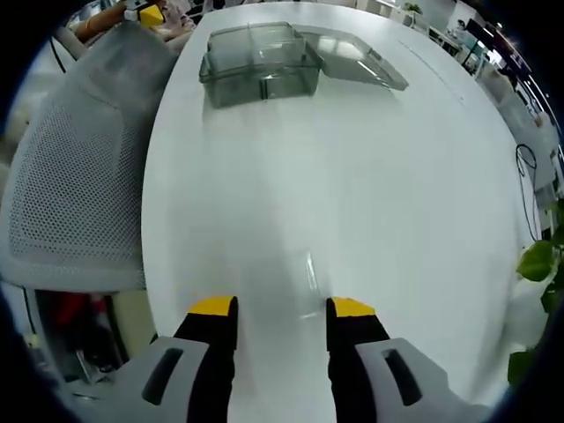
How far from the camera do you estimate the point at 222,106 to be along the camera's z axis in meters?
0.16

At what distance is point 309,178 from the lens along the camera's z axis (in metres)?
0.14

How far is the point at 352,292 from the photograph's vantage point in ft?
0.39

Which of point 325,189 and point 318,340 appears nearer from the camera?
point 318,340

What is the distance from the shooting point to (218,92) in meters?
0.14

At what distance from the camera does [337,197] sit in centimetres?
13.8

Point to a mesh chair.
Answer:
(79, 176)

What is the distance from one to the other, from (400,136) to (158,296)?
27.7 cm

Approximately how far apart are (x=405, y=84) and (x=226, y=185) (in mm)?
233

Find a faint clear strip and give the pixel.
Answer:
[311, 267]

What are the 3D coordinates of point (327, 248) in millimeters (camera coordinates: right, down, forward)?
(32, 23, 129)

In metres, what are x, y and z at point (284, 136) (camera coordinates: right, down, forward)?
(0.001, -0.070, 0.153)

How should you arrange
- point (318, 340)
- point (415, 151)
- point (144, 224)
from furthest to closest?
point (415, 151) > point (144, 224) > point (318, 340)

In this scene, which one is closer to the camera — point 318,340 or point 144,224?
point 318,340

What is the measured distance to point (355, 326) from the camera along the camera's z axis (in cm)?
6.9

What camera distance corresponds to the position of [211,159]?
5.82 inches

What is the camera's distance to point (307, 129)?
0.511 feet

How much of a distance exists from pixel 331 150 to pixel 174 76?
27.3cm

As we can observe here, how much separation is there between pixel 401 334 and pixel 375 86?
0.28 meters
